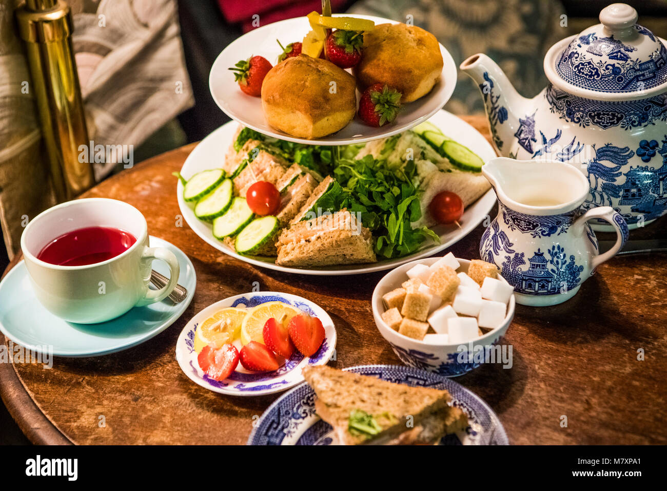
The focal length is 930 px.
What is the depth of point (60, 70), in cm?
95.8
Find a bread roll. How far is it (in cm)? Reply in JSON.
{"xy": [308, 97], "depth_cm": 69.0}
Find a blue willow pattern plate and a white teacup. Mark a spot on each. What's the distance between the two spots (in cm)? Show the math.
Blue willow pattern plate: at (315, 431), depth ~ 60.7 cm
White teacup: at (95, 278), depth ~ 65.8 cm
Gap in the image plane ~ 18.4 cm
Depth gap = 65.8 - 60.7 = 5.1 cm
Distance = sqrt(gap in the image plane**2 + depth gap**2) = sqrt(18.4**2 + 5.1**2) = 19.1 cm
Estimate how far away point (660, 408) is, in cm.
62.6
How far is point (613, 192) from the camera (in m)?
0.731
